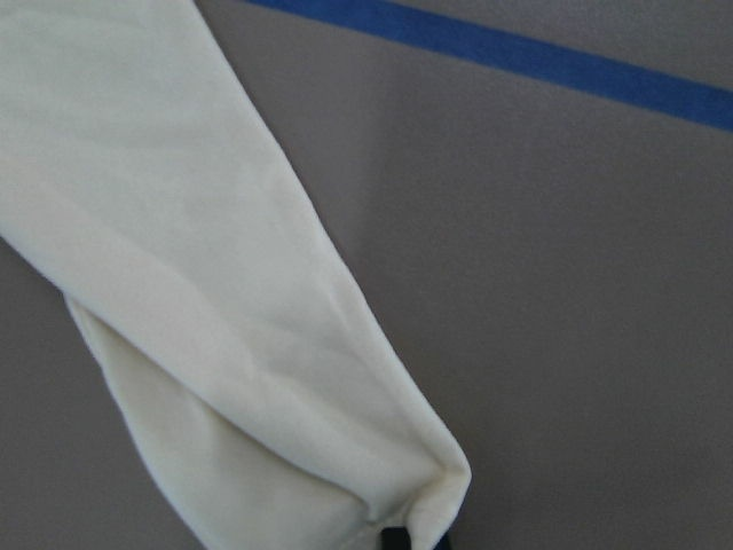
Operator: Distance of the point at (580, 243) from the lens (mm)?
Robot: 146 mm
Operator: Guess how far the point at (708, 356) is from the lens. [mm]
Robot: 144 mm
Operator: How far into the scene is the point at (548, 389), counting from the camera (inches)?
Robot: 5.9 in
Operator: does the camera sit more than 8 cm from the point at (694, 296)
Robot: yes
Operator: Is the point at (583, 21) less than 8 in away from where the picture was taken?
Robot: yes
